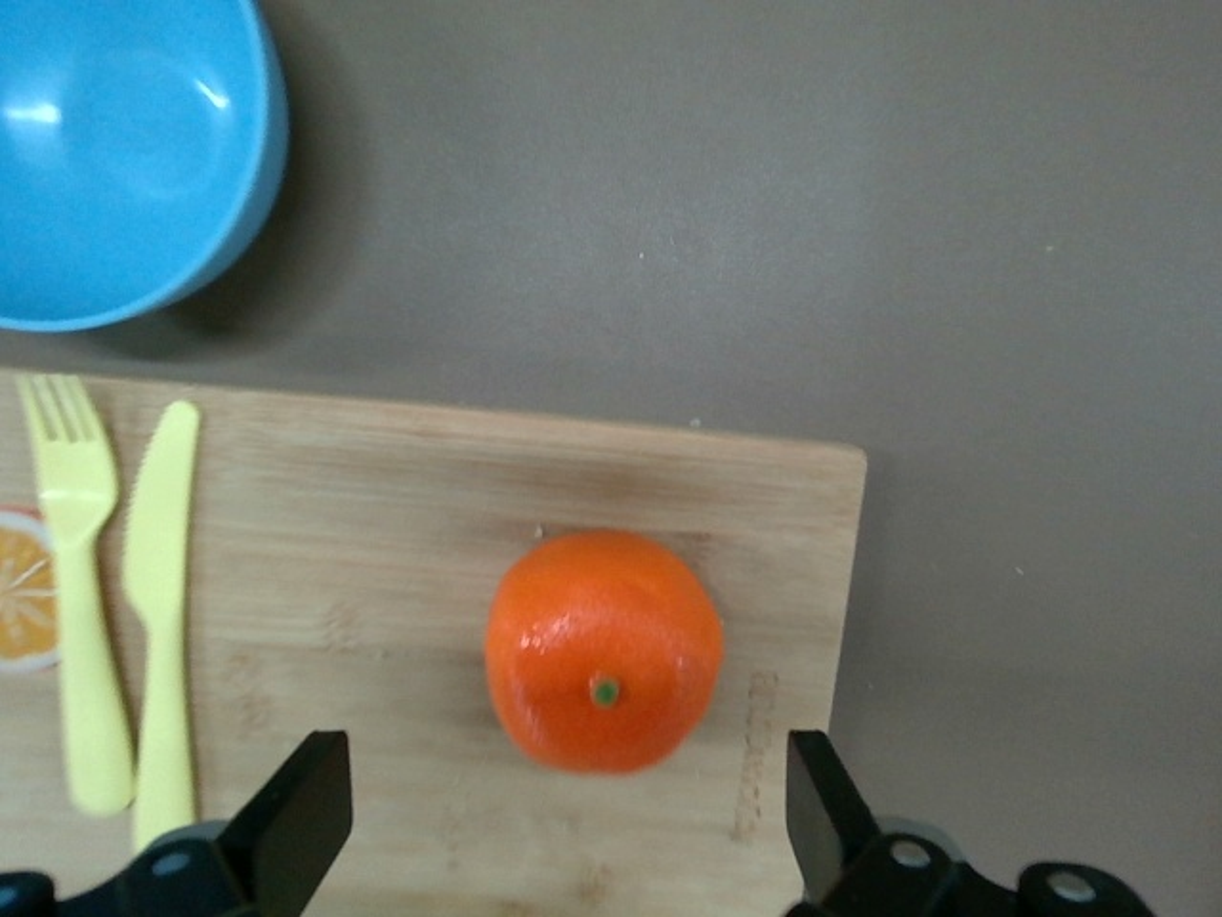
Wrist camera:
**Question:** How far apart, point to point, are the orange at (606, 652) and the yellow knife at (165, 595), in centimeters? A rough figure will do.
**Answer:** 16 cm or so.

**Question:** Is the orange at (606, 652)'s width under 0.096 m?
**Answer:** yep

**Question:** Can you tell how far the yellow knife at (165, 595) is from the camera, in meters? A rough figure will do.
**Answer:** Roughly 0.26 m.

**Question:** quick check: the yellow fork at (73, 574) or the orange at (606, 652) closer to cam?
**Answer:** It's the orange.

